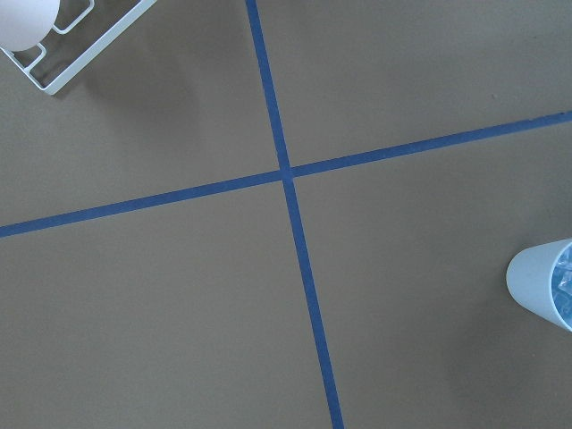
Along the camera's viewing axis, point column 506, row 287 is 0.380 m out.
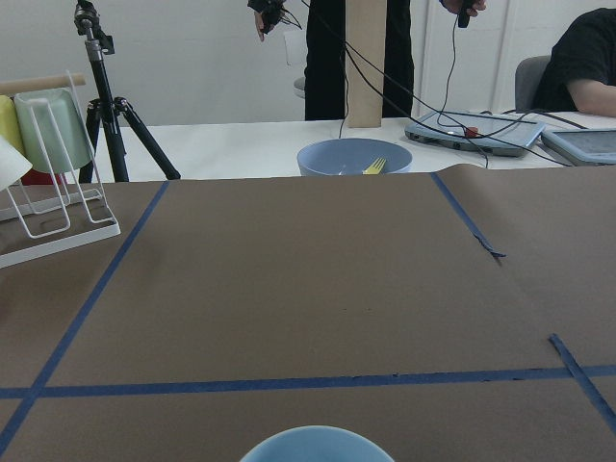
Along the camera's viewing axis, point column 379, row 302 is 0.408 m out.
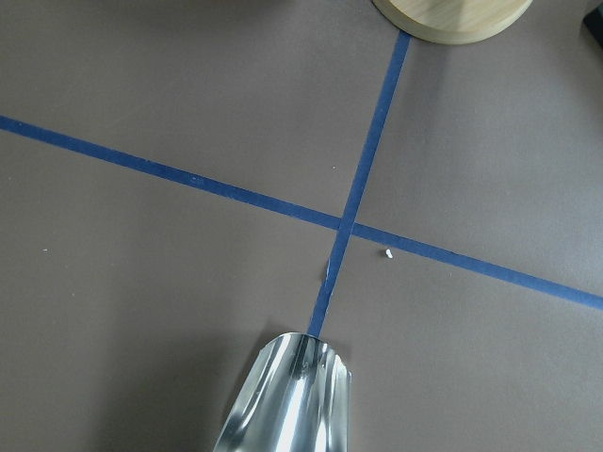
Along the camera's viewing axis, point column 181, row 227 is 0.334 m out.
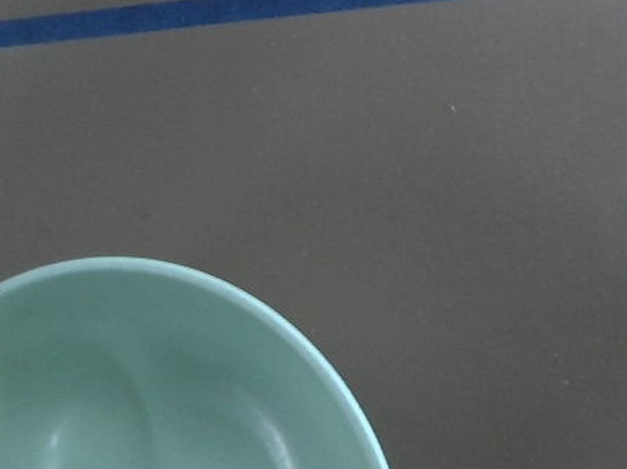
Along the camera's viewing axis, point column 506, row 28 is 0.202 m out.
